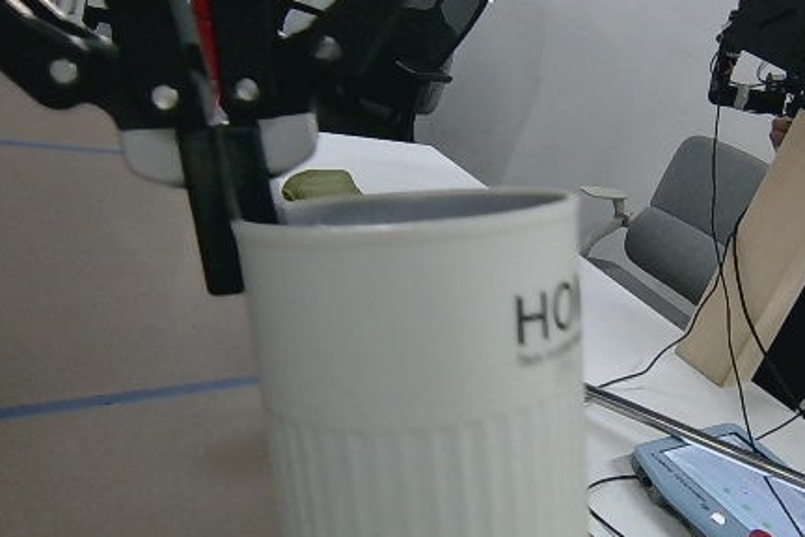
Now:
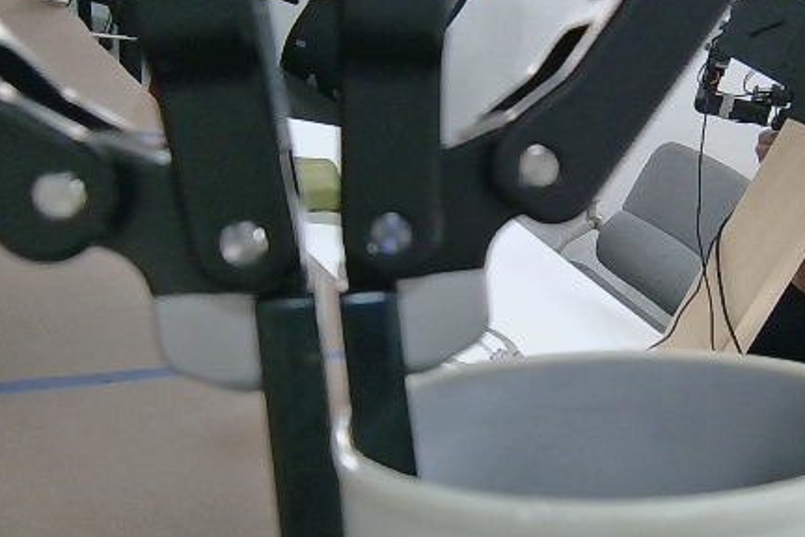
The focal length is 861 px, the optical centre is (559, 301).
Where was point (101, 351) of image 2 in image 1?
[101, 373]
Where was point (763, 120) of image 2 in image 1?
[777, 110]
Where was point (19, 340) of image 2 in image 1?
[21, 366]
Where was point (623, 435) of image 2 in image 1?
moved
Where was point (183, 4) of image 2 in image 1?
moved
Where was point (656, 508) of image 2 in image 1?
moved
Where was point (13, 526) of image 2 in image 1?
out of view
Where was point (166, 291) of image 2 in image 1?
on the gripper
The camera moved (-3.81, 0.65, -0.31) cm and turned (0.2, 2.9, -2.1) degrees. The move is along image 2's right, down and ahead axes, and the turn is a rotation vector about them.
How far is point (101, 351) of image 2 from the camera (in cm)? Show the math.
Match in image 1: (101, 373)
Lens distortion: small
Without the rotation = (101, 373) rotated by (-0.2, -2.9, 2.1) degrees = (41, 360)
Parallax in x = 41 - 101 = -60 px
Pixels from centre = 41 - 559 = -518 px
Depth = (focal length * move right - pixels from centre * move ahead) / parallax = (861 * (-3.81) - (-518) * (-0.31)) / (-60) = (-3280.41 - 160.58) / (-60) = -3440.99 / (-60) = 57.3 cm
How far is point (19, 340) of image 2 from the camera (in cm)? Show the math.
Match in image 1: (21, 366)
Lens distortion: small
Without the rotation = (21, 366) rotated by (-0.2, -2.9, 2.1) degrees = (-44, 350)
Parallax in x = -44 - 19 = -63 px
Pixels from centre = -44 - 559 = -603 px
Depth = (focal length * move right - pixels from centre * move ahead) / parallax = (861 * (-3.81) - (-603) * (-0.31)) / (-63) = (-3280.41 - 186.93) / (-63) = -3467.34 / (-63) = 55.0 cm
